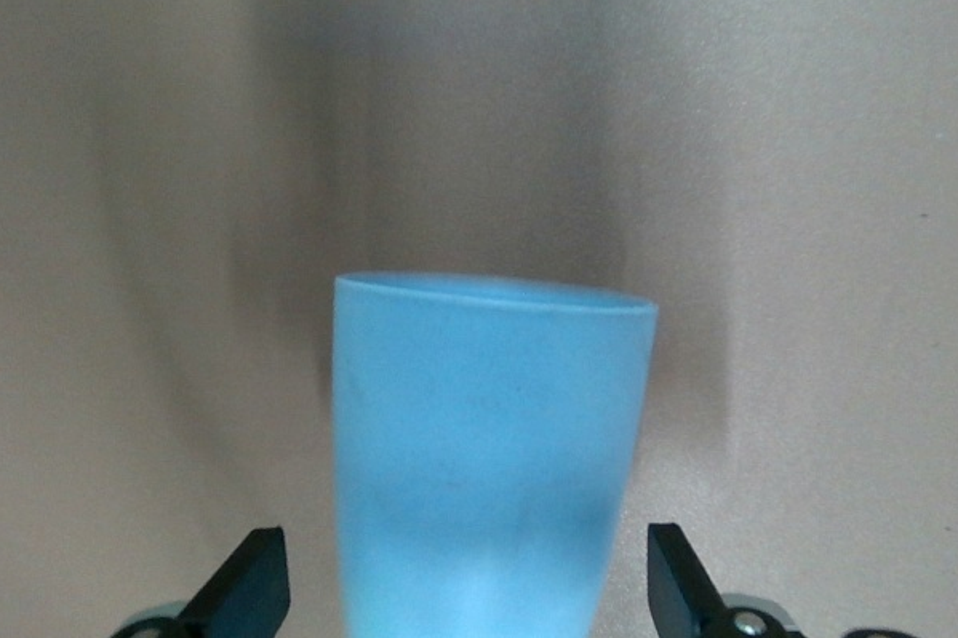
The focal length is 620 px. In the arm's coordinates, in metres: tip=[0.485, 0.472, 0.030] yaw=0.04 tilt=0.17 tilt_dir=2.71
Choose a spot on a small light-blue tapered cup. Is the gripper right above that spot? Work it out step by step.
Small light-blue tapered cup: at (488, 485)
Going straight down, the gripper lands at: (468, 545)
Gap right in the picture: about 0.012 m
Gap up in the picture: about 0.028 m
Picture right, in the arm's axes = (cos(yaw), sin(yaw)) = (cos(0.04), sin(0.04)) = (0.999, 0.040)
Picture up, in the arm's axes = (-sin(yaw), cos(yaw)) = (-0.040, 0.999)
Move = gap right * picture right + gap up * picture up = 0.012 * (0.999, 0.040) + 0.028 * (-0.040, 0.999) = (0.011, 0.028) m
New position = tip + move = (0.485, 0.472) + (0.011, 0.028) = (0.496, 0.500) m
Distance to move = sqrt(0.011^2 + 0.028^2) = 0.030 m
Lined up (within 0.02 m)? 0.030 >= 0.02, so no
